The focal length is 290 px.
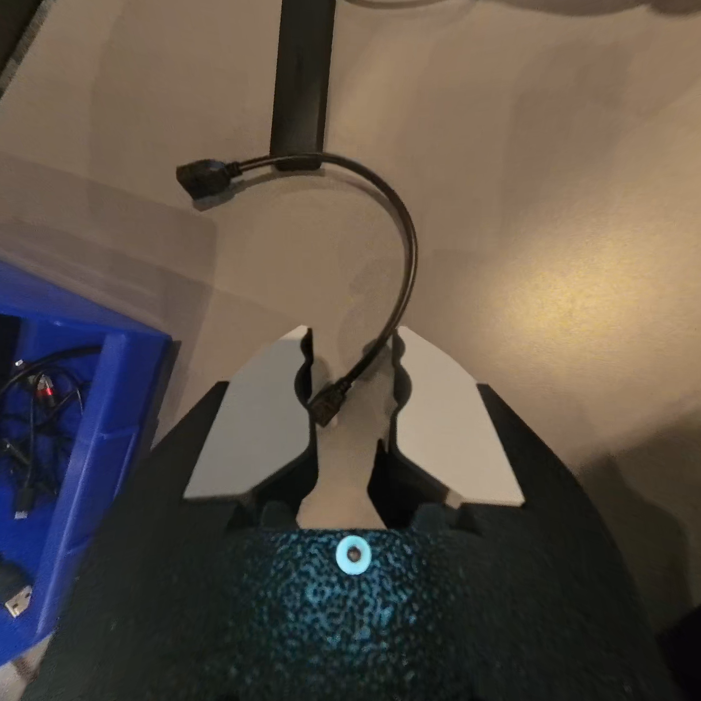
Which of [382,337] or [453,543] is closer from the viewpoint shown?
[453,543]

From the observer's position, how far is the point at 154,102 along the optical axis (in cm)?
21.5

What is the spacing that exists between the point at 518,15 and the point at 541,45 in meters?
0.022

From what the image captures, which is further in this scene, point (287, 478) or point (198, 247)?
point (198, 247)

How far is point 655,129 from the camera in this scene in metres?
0.146

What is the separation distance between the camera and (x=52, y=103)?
0.777 ft

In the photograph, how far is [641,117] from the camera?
0.147m

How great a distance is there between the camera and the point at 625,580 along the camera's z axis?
50mm

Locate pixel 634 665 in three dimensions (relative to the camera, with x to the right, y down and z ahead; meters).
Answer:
(0.040, 0.045, 0.042)

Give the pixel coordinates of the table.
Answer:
(531, 190)

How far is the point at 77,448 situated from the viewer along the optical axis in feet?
0.553

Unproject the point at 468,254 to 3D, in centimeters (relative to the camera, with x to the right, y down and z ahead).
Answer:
(6.7, -5.4, 16.7)

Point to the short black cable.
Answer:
(413,243)

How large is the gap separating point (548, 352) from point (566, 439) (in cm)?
4.7

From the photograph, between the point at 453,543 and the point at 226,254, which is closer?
the point at 453,543

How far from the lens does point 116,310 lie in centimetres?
22.5

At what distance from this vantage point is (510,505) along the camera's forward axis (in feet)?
0.201

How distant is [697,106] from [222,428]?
0.826 ft

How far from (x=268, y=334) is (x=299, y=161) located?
0.110 metres
